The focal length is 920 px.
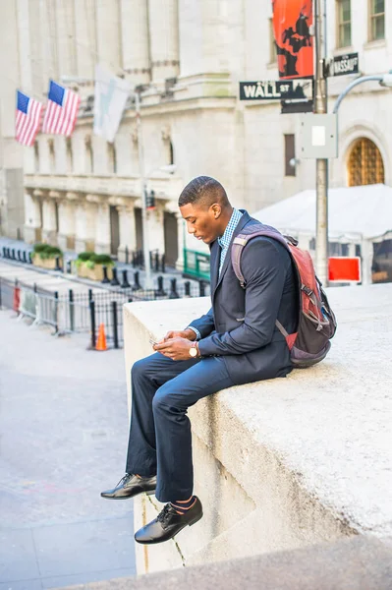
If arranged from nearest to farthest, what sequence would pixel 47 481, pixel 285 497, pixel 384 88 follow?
pixel 285 497 → pixel 47 481 → pixel 384 88

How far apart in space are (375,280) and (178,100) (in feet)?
73.0

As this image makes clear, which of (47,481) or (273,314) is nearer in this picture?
(273,314)

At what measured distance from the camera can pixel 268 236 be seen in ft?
16.2

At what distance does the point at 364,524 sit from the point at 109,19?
53.9 m

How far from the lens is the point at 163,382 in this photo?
5367mm

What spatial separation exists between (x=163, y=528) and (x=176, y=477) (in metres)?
0.28

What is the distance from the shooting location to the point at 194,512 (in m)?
5.00

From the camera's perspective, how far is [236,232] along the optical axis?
5.10 metres

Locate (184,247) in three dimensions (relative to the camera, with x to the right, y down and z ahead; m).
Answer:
(-0.53, -2.16, 41.78)

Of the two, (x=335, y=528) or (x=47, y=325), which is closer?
(x=335, y=528)

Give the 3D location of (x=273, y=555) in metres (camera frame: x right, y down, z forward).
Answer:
(0.24, 0.80, 2.83)

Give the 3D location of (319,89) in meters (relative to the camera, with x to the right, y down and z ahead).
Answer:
(1.93, -3.20, 14.39)

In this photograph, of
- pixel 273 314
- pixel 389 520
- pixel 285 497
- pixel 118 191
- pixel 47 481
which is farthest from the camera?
pixel 118 191

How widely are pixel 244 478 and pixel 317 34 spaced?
1105 centimetres

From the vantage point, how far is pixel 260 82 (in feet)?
49.3

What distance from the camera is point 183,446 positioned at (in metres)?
4.89

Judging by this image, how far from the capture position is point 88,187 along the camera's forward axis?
53562 millimetres

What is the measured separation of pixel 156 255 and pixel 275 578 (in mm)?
41421

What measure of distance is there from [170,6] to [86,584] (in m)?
46.9

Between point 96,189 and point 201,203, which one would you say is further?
point 96,189

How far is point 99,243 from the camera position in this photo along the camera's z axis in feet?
176

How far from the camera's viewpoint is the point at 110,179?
50.5m
